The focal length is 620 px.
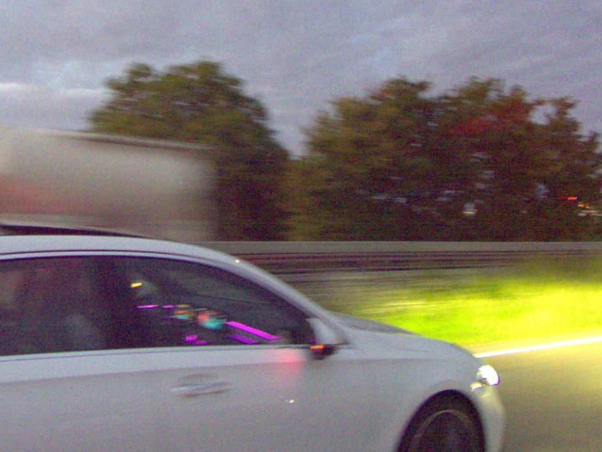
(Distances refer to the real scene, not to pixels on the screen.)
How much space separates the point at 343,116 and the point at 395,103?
4043 millimetres

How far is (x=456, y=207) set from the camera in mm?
34059

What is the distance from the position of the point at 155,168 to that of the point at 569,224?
1232 inches

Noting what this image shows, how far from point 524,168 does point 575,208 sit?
23.3 feet

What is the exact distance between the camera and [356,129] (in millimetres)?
28167

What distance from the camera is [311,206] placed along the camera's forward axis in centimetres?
2873

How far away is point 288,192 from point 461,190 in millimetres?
10567

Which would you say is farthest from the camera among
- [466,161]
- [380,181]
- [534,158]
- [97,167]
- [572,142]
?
[572,142]

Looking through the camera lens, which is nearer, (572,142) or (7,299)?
(7,299)

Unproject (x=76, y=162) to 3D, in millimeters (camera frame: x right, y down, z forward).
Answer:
(-5308, -1449, 14124)

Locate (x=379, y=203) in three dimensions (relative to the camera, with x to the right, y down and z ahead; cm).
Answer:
(359, -105, 3084)

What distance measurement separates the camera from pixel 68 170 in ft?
45.8

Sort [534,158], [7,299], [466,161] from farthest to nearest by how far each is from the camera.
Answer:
1. [534,158]
2. [466,161]
3. [7,299]

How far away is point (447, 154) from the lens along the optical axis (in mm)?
32133

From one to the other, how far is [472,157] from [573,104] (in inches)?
293

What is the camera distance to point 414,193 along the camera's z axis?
33.9 m

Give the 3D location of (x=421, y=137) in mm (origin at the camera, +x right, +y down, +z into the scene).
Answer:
(5539, -4041, 31143)

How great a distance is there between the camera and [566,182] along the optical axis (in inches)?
1530

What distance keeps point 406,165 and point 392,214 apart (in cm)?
314

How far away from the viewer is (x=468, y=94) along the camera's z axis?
36.1 m

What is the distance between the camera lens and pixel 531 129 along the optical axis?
3629 centimetres

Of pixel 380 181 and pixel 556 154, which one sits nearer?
pixel 380 181
